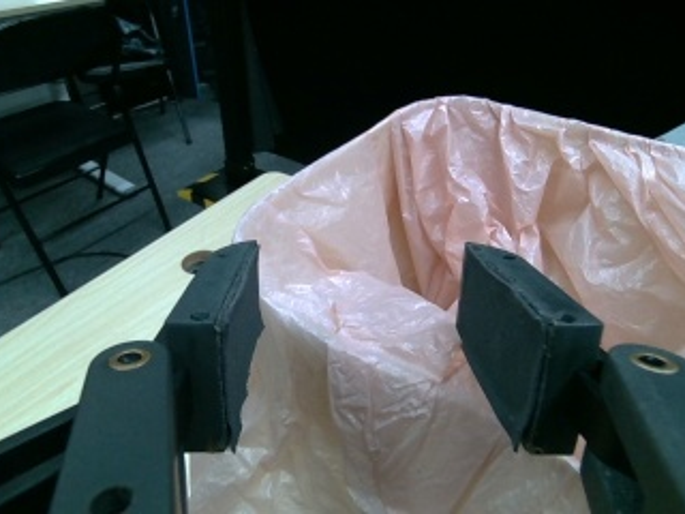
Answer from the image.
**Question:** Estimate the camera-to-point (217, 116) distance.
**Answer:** 8.2 ft

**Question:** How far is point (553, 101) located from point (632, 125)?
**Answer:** 0.6 ft

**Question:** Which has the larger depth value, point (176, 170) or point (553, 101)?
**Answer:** Point (176, 170)

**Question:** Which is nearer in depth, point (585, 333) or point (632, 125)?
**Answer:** Point (585, 333)

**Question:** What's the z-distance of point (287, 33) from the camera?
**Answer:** 4.9 ft

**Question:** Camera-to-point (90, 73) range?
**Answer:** 6.1 ft

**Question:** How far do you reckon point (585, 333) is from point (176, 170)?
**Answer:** 7.1 ft

